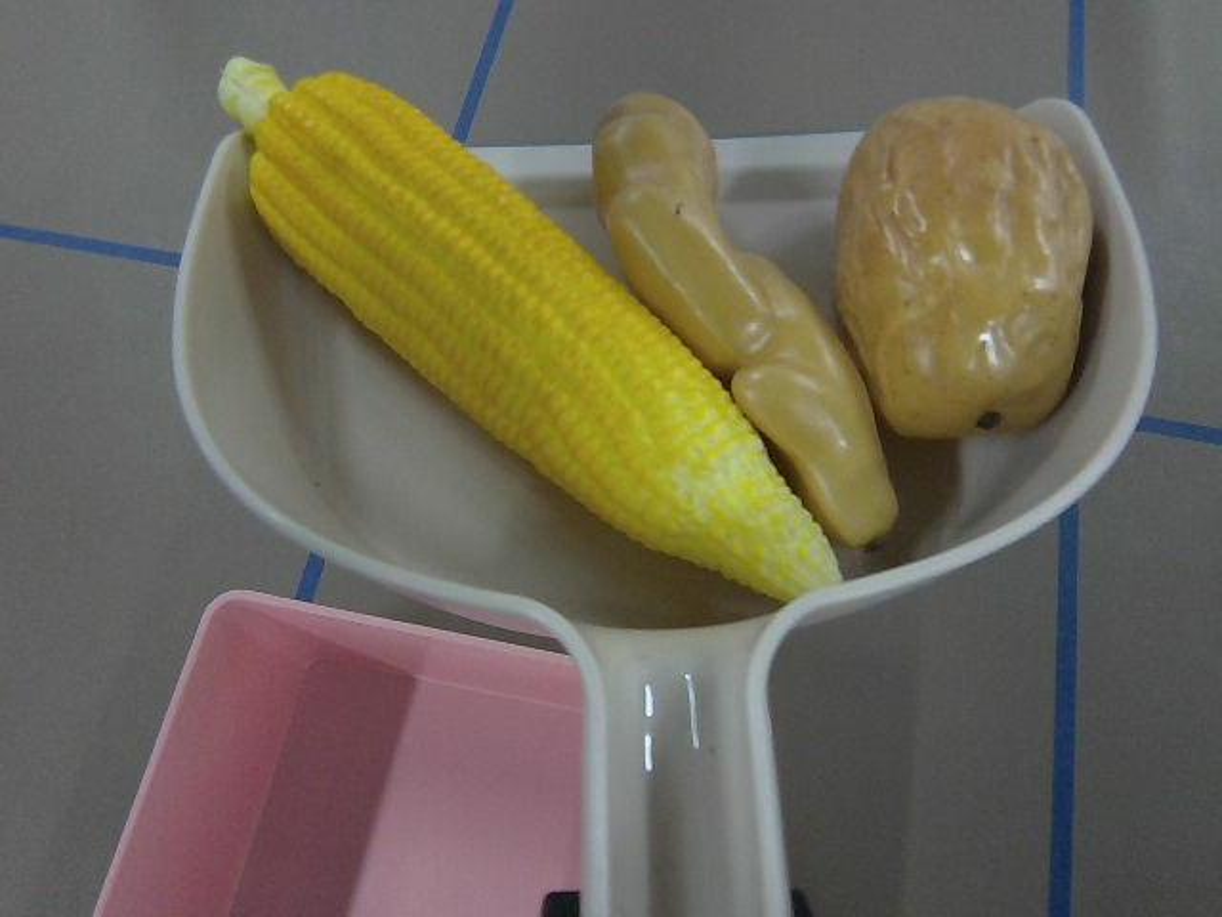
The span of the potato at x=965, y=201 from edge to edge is 4.6 centimeters.
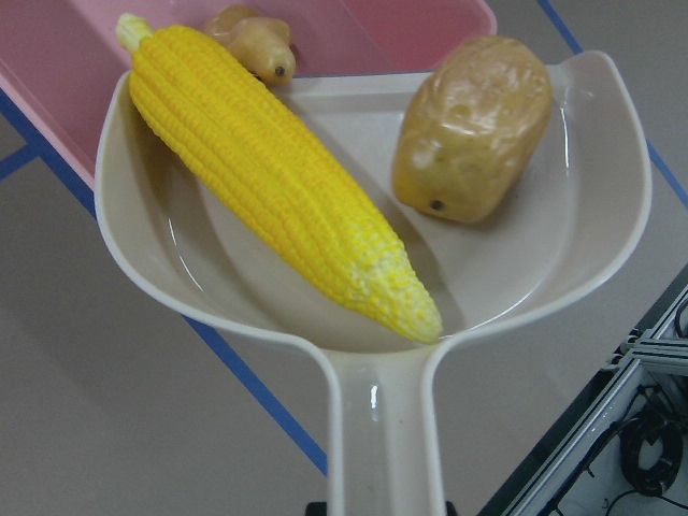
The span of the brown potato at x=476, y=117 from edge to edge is 5.0 centimeters.
